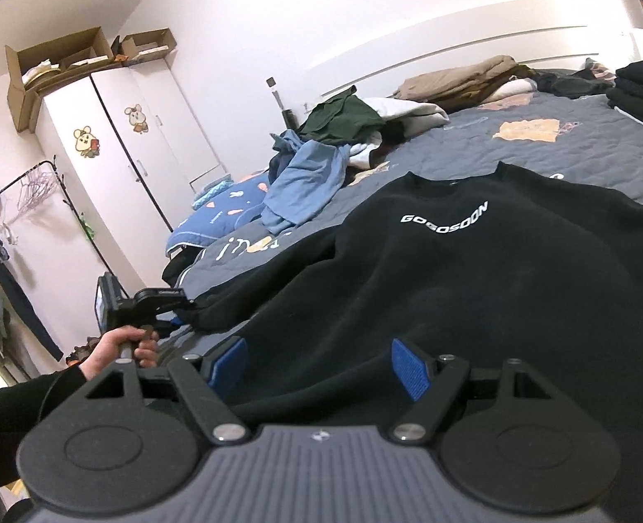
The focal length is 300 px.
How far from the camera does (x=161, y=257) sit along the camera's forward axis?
74.24 inches

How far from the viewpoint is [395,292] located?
0.323 metres

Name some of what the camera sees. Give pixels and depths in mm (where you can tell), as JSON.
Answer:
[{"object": "white wardrobe", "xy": [129, 144], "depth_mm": 1706}, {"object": "clothes rack", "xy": [53, 165]}, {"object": "black sweatshirt", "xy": [468, 281], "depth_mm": 284}]

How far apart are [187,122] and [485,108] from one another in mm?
2159

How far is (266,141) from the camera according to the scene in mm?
2155

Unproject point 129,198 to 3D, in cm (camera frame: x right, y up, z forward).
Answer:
(-126.5, 42.0, 171.1)

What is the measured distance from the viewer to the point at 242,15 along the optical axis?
1557mm

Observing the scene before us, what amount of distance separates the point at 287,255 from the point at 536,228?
327 millimetres

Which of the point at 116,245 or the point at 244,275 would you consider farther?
the point at 116,245

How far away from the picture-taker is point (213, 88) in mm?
2012

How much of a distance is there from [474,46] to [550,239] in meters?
1.550

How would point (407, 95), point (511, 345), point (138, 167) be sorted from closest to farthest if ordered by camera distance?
point (511, 345)
point (407, 95)
point (138, 167)

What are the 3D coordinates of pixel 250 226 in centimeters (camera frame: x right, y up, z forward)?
(-18.1, 8.8, 76.6)

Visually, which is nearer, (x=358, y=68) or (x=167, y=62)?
(x=358, y=68)

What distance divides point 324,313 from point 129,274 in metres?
1.937

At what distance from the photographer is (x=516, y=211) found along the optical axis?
0.282 meters

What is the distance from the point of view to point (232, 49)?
5.758ft

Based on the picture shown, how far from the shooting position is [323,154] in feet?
2.721
